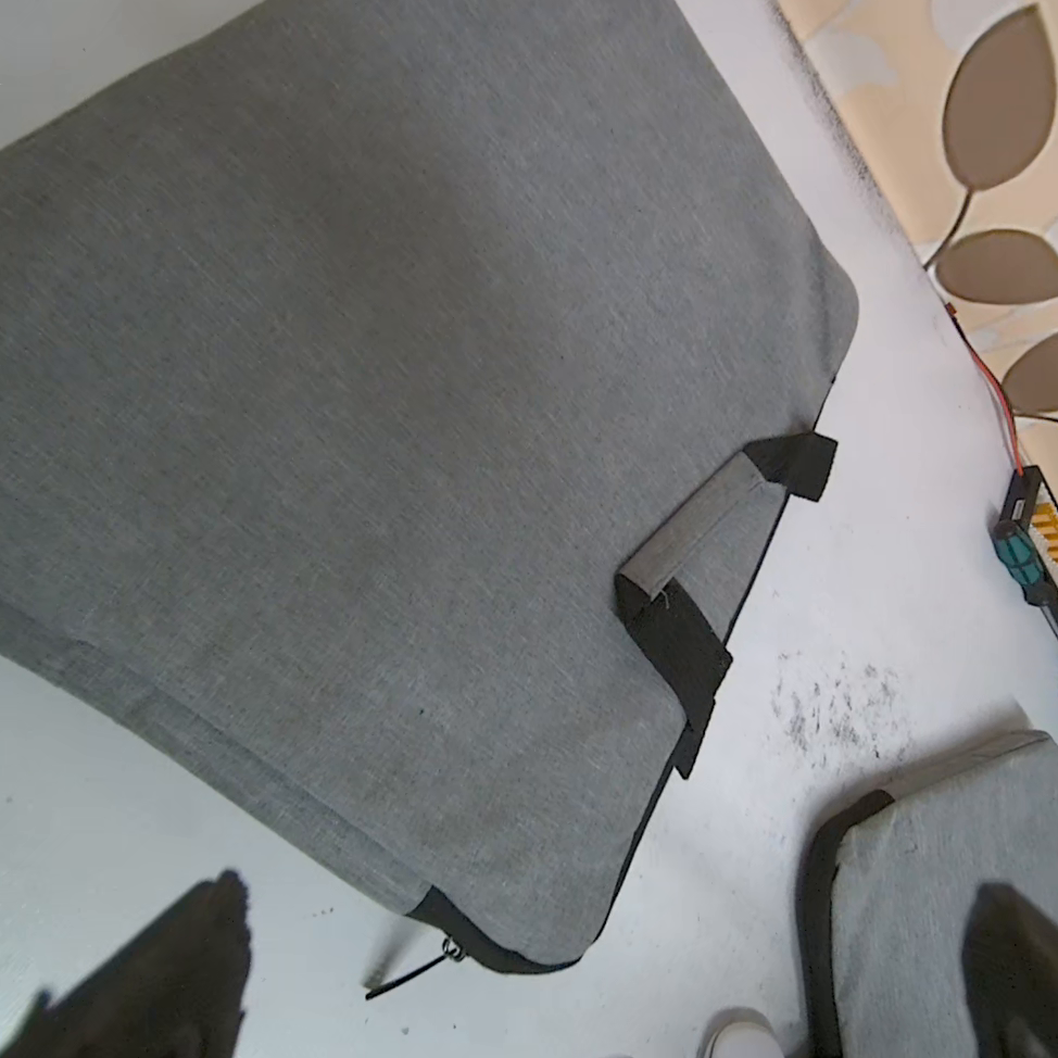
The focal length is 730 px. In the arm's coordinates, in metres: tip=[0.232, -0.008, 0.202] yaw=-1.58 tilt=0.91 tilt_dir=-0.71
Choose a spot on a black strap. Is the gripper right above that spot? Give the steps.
Black strap: at (669, 628)
Where the gripper would land: (257, 771)
Offset right in the image ≈ 0.154 m
Offset up in the image ≈ 0.042 m
Image right, in the arm's axes = (cos(yaw), sin(yaw)) = (cos(-1.58), sin(-1.58)) = (-0.009, -1.000)
Image up, in the arm's axes = (-sin(yaw), cos(yaw)) = (1.000, -0.009)
Move = offset right × image right + offset up × image up = 0.154 × (-0.009, -1.000) + 0.042 × (1.000, -0.009) = (0.041, -0.154) m
New position = tip + move = (0.232, -0.008) + (0.041, -0.154) = (0.273, -0.162) m
Distance to move = √(0.041² + (-0.154)²) = 0.159 m
Lined up (within 0.02 m)? 0.159 ≥ 0.02, so no
